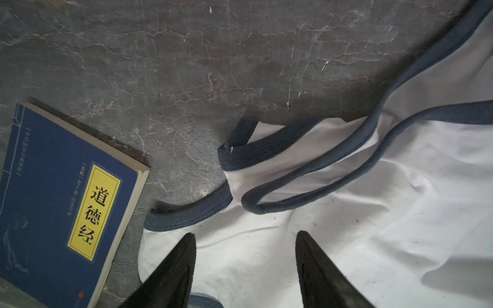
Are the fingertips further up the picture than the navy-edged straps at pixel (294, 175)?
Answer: No.
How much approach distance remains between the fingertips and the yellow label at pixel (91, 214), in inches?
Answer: The yellow label at pixel (91, 214): 2.5 in.
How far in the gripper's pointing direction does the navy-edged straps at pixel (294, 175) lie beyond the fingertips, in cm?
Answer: Looks like 5.7 cm.
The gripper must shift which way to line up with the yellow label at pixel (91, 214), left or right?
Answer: I'd say left.
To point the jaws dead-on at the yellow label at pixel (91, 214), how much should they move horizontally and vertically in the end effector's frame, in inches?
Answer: Move the gripper 5.9 in to the left and 1.7 in down.
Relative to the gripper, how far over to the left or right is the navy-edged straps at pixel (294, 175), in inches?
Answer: I'd say 1.6 in to the right.
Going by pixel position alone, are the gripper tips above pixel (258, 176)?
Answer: No.
